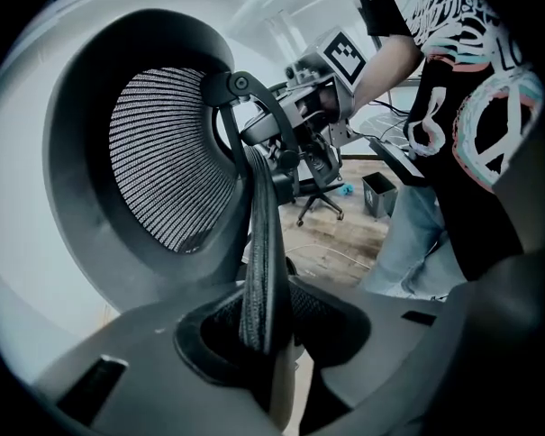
depth reading for the spot at (337, 118) = 15.2cm.
deeper of the spot at (299, 177) and the spot at (305, 254) = The spot at (305, 254).
the spot at (299, 177) / the spot at (369, 176) distance = 64.3cm.
estimated depth of the spot at (331, 122) = 16.8cm.
the spot at (354, 230) distance from lens = 106.8cm.
Distance (the spot at (337, 118), the spot at (305, 254)) = 108.4cm.
camera range to the spot at (386, 180) = 91.0cm.
